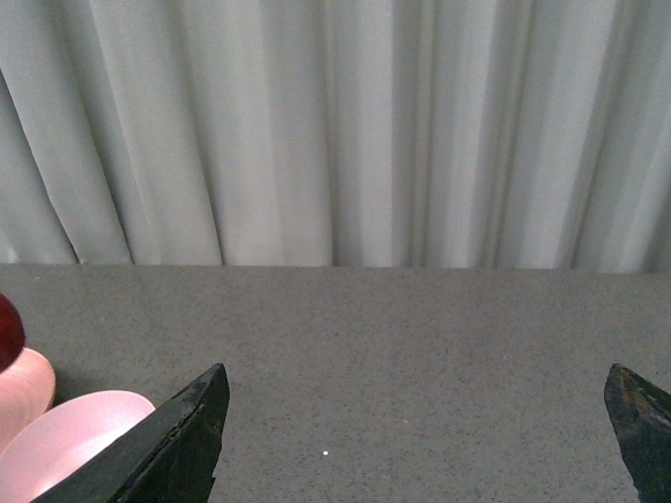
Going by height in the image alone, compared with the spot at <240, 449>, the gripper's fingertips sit higher.
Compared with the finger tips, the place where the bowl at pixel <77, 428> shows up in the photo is lower.
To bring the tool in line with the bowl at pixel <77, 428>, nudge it left.
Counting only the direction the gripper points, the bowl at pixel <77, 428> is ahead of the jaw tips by 21.2 centimeters.
